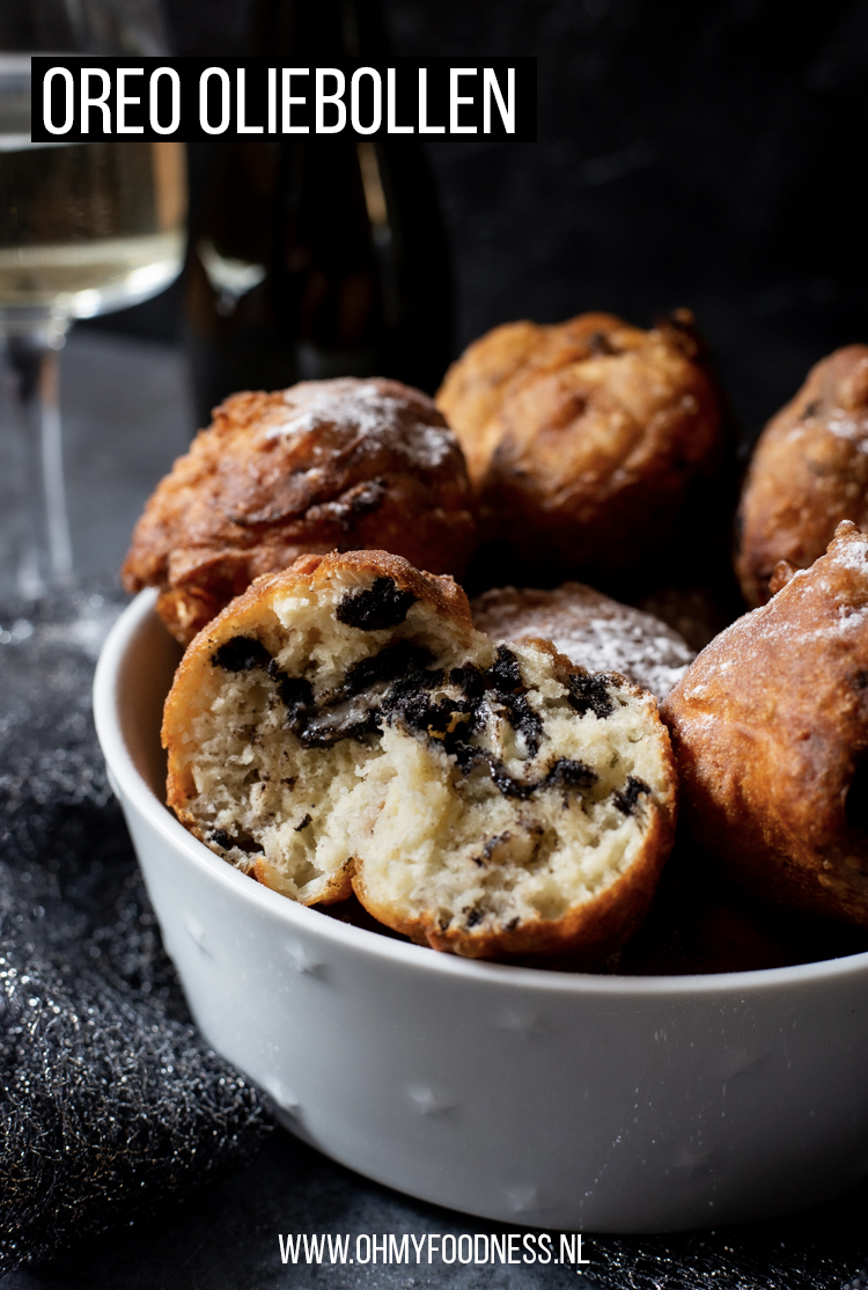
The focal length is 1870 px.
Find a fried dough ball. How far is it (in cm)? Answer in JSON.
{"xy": [418, 764], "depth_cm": 30.0}
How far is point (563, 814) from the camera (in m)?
0.296
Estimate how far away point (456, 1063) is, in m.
0.295
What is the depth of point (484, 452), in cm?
38.8
